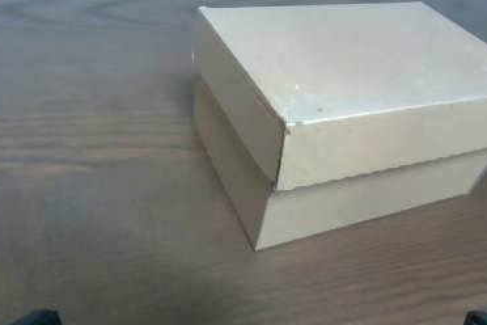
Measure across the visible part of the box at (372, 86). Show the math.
Real span: about 16.1 cm
Edge pixels: (371, 4), (376, 216)
Apparent span = sqrt((376 - 371)^2 + (216 - 4)^2) = 212 px
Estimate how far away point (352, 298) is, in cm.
26.1
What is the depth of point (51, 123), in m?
0.329
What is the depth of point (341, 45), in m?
0.268
